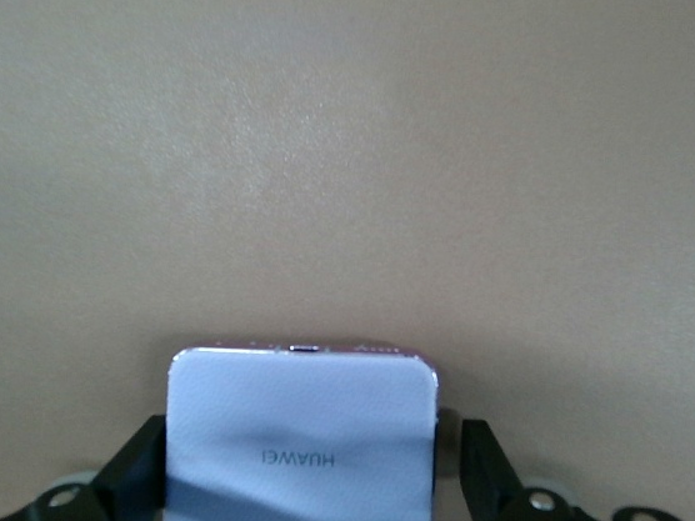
Question: At what distance from the camera does the spot at (479,325) appear?
Answer: ~0.150m

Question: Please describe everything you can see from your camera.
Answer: A pale, textured phone with HUAWEI printed upside down on its back sits at the bottom of the view, between the two black fingers of my gripper. Behind it is a plain beige-grey surface with a soft shine towards the top and some shadow around the phone. Nothing else is in view.

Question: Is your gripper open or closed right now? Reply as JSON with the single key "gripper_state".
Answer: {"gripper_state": "open"}

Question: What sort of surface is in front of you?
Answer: A plain, smooth beige-grey surface

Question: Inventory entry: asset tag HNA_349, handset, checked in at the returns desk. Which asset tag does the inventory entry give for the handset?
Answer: The handset's asset tag is HNA_349.

